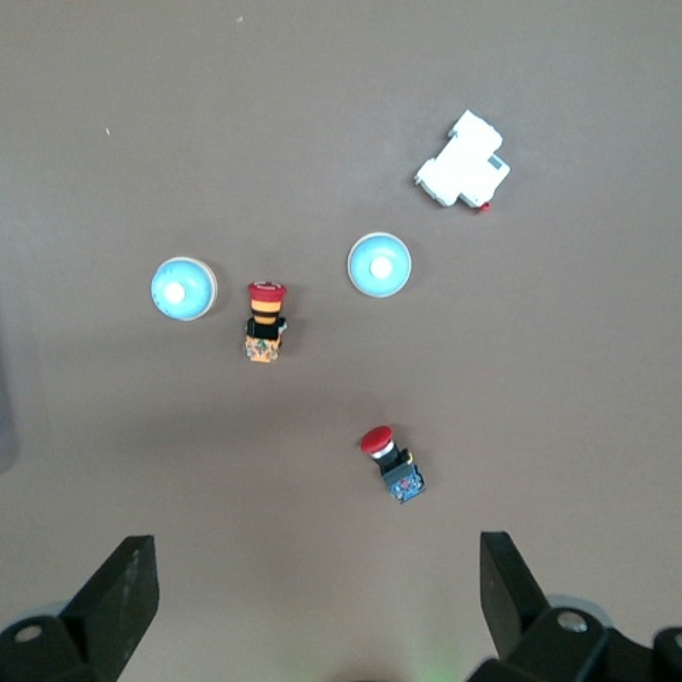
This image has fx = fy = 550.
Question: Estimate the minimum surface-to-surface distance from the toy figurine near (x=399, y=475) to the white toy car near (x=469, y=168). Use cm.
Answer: 23.3 centimetres.

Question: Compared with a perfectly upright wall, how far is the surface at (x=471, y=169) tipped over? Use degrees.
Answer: 89 deg.

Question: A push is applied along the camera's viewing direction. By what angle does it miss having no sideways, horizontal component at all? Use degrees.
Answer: 12 deg.

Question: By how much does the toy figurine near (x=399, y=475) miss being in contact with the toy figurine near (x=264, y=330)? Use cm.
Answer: 12.6 centimetres.

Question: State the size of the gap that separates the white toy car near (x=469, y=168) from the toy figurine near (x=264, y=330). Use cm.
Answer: 16.2 centimetres.

